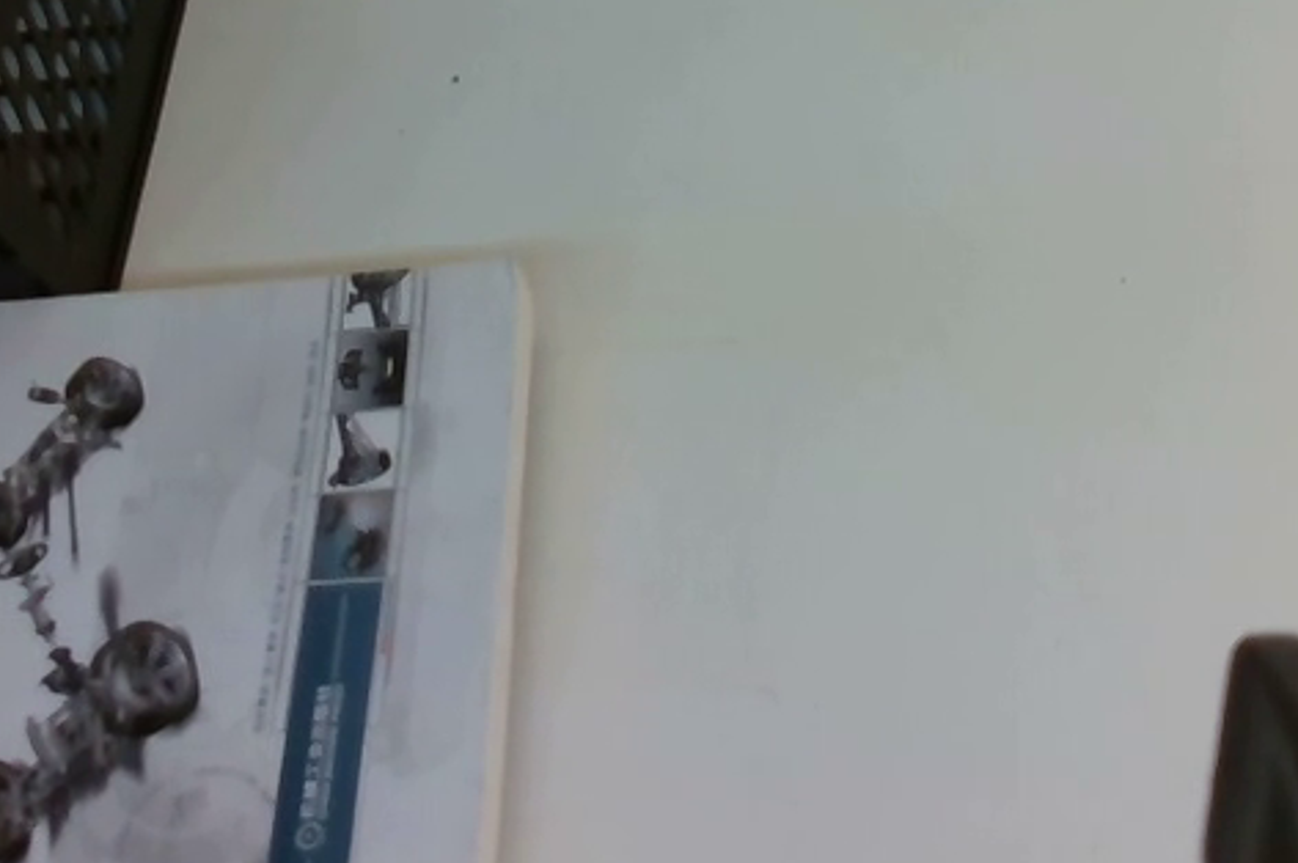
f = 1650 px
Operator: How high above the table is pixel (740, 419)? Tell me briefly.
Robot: It's 0 centimetres up.
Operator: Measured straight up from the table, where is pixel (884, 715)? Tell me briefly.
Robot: Its height is 0 centimetres.
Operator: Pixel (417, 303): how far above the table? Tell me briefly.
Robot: Its height is 3 centimetres.
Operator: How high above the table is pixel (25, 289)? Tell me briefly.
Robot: It's 3 centimetres up.
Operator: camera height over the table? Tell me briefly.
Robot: It's 42 centimetres up.
